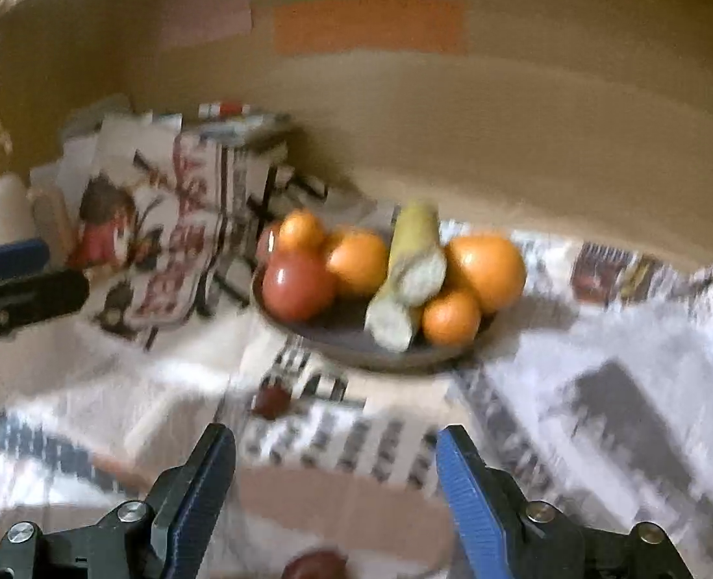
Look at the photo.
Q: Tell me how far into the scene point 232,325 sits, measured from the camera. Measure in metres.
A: Estimated at 0.295 m.
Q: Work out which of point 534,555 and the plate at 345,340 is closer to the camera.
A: Point 534,555 sits closer.
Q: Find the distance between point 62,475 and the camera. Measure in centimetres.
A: The depth is 16.0 cm.
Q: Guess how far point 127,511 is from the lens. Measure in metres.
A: It's roughly 0.066 m from the lens.
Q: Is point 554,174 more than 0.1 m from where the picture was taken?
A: Yes
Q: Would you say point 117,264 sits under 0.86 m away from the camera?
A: Yes
